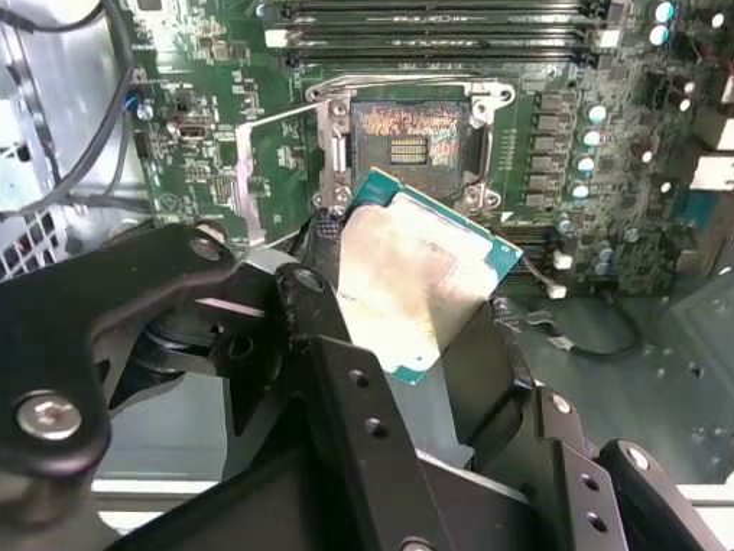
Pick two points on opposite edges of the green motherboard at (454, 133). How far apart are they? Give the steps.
Physical span ≈ 28.7 cm
Edges: (136, 133), (697, 133)
Span in pixels = 697 − 136 = 561 px
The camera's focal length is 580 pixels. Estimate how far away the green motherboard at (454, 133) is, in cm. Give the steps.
Depth = focal length × physical span / span in pixels = 580 × 28.7 / 561 = 29.7 cm
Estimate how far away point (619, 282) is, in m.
0.344
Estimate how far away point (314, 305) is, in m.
0.105
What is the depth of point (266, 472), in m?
0.073
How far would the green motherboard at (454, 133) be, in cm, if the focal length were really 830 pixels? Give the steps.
Depth = focal length × physical span / span in pixels = 830 × 28.7 / 561 = 42.5 cm
